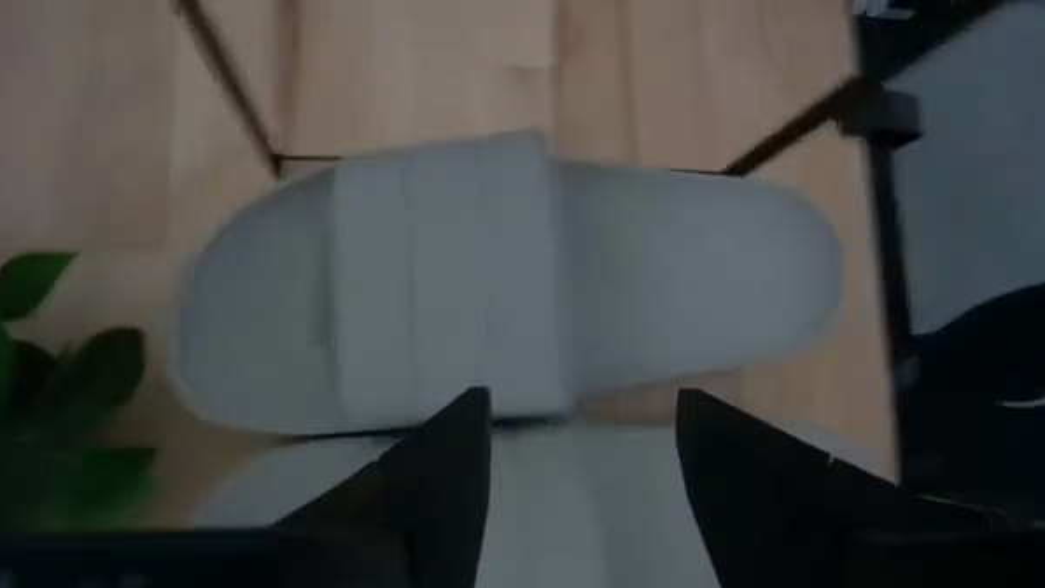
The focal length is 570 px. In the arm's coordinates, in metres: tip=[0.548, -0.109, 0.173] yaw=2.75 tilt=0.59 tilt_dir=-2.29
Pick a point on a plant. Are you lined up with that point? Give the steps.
Plant: pixel (53, 482)
Going straight down, the gripper lands at: (521, 428)
Offset right in the picture: about -0.143 m
Offset up in the picture: about -0.017 m
Picture right, in the arm's axes = (cos(yaw), sin(yaw)) = (cos(2.75), sin(2.75)) = (-0.924, 0.382)
Picture up, in the arm's axes = (-sin(yaw), cos(yaw)) = (-0.382, -0.924)
Move = offset right * picture right + offset up * picture up = -0.143 * (-0.924, 0.382) + (-0.017) * (-0.382, -0.924) = (0.139, -0.039) m
New position = tip + move = (0.548, -0.109) + (0.139, -0.039) = (0.687, -0.148) m
Distance to move = sqrt(0.139^2 + (-0.039)^2) = 0.144 m
Lined up (within 0.02 m)? 0.144 >= 0.02, so no
